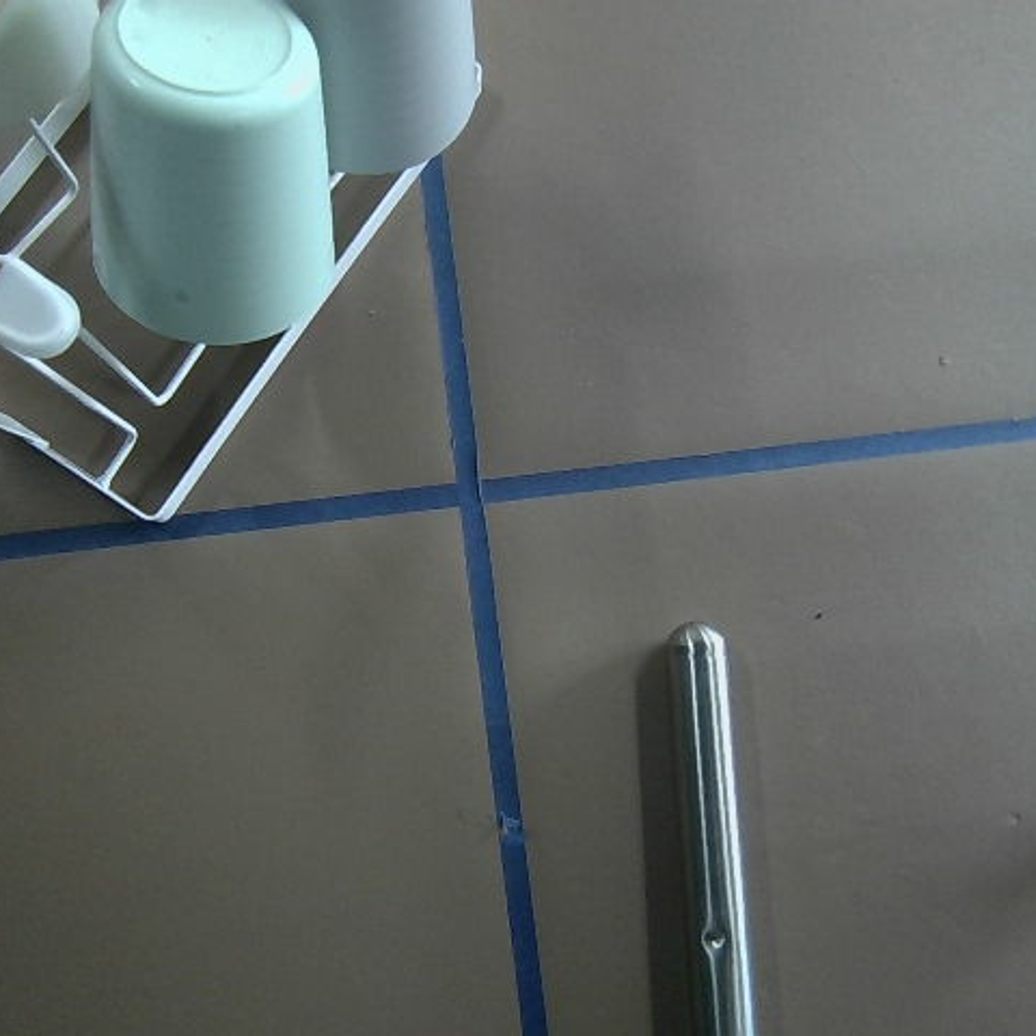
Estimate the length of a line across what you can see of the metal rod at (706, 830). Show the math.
Actual size ≈ 2.0 cm
Edge pixels: (687, 832), (739, 828)
Apparent size = √((739 - 687)² + (832 - 828)²) = 52 px
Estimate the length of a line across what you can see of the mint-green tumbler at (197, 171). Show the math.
Actual size ≈ 6.4 cm
Edge pixels: (93, 174), (326, 168)
Apparent size = √((326 - 93)² + (174 - 168)²) = 233 px
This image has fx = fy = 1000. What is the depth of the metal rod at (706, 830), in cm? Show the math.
Depth = focal length · actual size / apparent size = 1000 · 2.0 / 52 = 38.5 cm
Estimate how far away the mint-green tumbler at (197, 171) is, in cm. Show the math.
Depth = focal length · actual size / apparent size = 1000 · 6.4 / 233 = 27.5 cm
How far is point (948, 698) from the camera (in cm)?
41.2
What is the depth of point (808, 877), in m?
0.402
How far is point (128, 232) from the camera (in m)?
0.285
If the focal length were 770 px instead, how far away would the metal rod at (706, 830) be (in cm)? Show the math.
Depth = focal length · actual size / apparent size = 770 · 2.0 / 52 = 29.6 cm
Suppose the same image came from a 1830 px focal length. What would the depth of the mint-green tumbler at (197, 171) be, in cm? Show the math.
Depth = focal length · actual size / apparent size = 1830 · 6.4 / 233 = 50.3 cm
